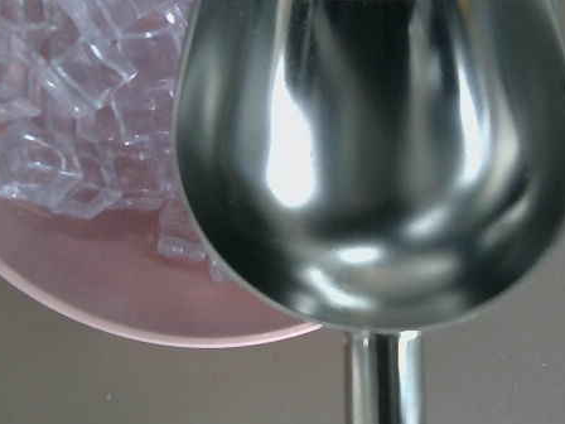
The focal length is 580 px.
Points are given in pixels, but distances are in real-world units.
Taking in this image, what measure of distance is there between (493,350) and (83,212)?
20.8 centimetres

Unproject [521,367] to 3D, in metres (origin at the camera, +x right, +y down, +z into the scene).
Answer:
(0.124, 0.081, 0.295)

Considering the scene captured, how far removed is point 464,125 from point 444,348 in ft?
0.607

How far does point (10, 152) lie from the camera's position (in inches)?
8.91

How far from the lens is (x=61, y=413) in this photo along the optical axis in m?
0.268

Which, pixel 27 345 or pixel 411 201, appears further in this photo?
pixel 27 345

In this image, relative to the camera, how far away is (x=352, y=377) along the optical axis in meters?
0.101

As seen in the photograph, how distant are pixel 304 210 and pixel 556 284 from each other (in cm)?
22.5

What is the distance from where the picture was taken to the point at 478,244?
13.1 cm

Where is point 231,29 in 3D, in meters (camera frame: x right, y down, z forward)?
(-0.011, -0.041, 0.133)

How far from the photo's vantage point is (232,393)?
277 millimetres

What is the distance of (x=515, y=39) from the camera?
16.0 cm

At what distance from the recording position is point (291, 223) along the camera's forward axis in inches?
5.08

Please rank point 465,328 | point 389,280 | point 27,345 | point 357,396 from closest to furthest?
point 357,396 → point 389,280 → point 27,345 → point 465,328

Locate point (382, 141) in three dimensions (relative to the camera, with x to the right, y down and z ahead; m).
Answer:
(0.023, -0.016, 0.132)

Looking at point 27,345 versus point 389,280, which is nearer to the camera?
point 389,280

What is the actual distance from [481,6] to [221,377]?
0.200 m

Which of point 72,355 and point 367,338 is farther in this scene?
point 72,355

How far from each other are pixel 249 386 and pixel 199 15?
192 mm

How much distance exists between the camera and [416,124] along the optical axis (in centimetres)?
13.3

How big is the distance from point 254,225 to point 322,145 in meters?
0.024

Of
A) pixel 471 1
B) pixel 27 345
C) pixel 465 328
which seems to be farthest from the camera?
pixel 465 328

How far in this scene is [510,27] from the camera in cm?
16.5
